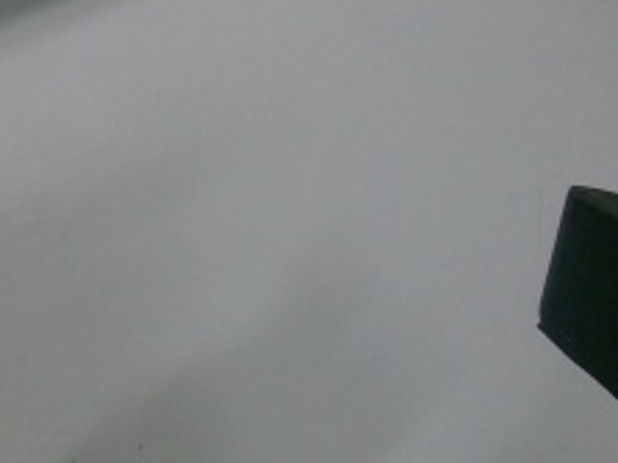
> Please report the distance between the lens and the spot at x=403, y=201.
The camera sees the spot at x=403, y=201 at a depth of 19.7 centimeters.
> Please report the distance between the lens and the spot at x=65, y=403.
The camera sees the spot at x=65, y=403 at a depth of 13.8 centimeters.
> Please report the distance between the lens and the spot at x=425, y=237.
The camera sees the spot at x=425, y=237 at a depth of 19.0 centimeters.
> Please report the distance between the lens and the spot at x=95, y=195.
The camera sees the spot at x=95, y=195 at a depth of 17.4 centimeters.
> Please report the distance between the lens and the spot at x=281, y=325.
The camera sees the spot at x=281, y=325 at a depth of 16.3 centimeters.
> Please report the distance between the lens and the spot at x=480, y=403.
The camera sees the spot at x=480, y=403 at a depth of 16.3 centimeters.
